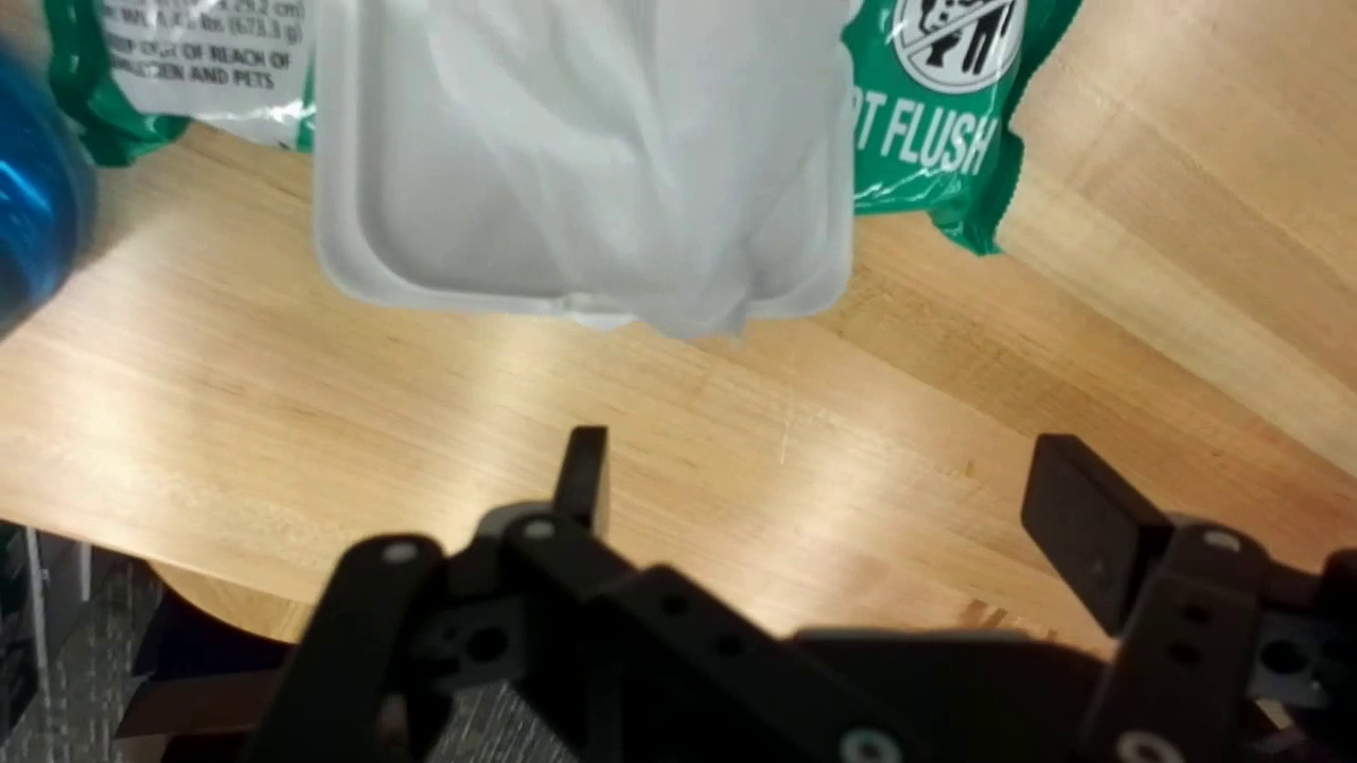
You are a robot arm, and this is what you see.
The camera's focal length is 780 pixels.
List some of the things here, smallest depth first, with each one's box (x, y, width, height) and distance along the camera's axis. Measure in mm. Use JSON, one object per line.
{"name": "green wipes package", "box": [45, 0, 270, 165], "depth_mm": 154}
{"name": "green wipes package", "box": [844, 0, 234, 254], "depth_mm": 176}
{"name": "brown cardboard box", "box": [114, 671, 165, 92], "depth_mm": 1195}

